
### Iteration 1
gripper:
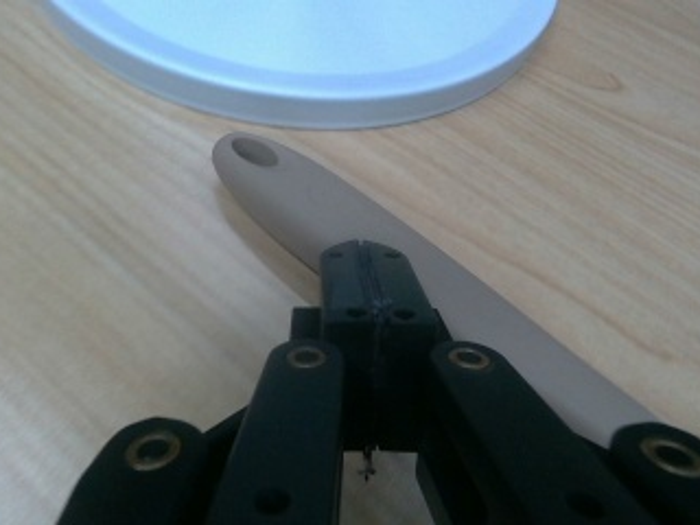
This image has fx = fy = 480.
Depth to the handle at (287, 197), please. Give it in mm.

102 mm.


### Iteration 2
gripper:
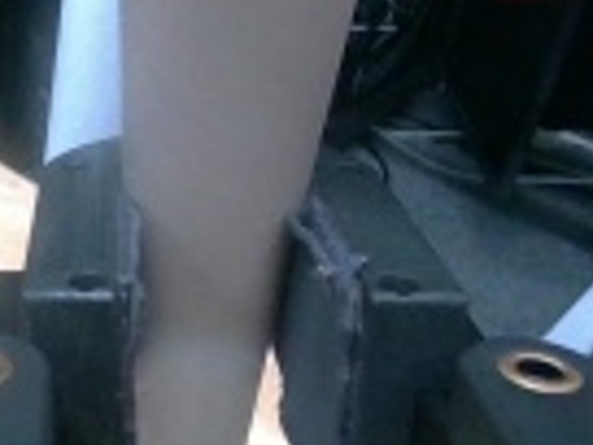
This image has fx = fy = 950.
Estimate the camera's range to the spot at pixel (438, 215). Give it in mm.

1712 mm.

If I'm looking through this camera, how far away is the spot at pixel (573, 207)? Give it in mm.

1801 mm.

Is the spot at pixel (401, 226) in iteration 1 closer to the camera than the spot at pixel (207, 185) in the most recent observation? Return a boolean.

False


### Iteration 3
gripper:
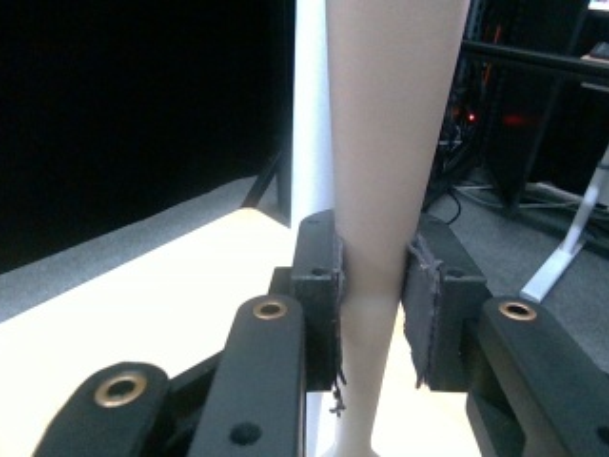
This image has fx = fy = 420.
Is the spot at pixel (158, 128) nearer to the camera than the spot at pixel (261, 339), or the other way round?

The spot at pixel (261, 339).

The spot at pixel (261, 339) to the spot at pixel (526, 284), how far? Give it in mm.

1436 mm.

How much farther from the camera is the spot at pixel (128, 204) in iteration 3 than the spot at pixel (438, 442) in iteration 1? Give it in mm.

1134 mm.

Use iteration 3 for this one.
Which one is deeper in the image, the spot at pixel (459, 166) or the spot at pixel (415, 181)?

The spot at pixel (459, 166).

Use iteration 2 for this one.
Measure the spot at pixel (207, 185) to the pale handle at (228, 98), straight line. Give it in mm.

9 mm.

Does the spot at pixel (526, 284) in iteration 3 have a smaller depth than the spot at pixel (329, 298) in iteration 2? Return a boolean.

False

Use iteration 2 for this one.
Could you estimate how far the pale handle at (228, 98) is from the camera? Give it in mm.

79 mm.

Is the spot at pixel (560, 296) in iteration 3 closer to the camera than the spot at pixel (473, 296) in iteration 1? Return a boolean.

False

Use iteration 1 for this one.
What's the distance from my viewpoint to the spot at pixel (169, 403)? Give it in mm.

102 mm.

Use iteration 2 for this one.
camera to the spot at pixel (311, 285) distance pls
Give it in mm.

87 mm.

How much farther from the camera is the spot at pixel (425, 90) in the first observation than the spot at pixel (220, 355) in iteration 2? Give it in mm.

54 mm.

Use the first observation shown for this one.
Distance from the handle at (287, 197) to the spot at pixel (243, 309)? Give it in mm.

32 mm.

